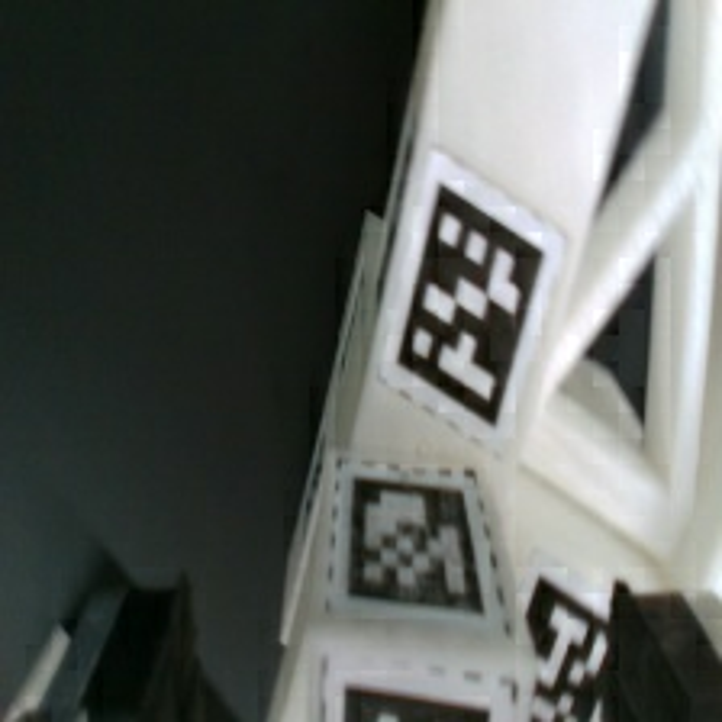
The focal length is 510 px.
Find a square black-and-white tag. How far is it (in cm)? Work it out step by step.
Pixel: (468, 282)
Edge pixels: (391, 275), (539, 319)
Size in pixels = √((539 − 391)² + (319 − 275)²) = 154 px
Actual size ≈ 2.6 cm
Distance = focal length × actual size ÷ size in pixels = 510 × 2.6 ÷ 154 = 8.6 cm
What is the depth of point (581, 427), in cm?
10.5
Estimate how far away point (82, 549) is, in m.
0.220
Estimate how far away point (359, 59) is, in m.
0.177
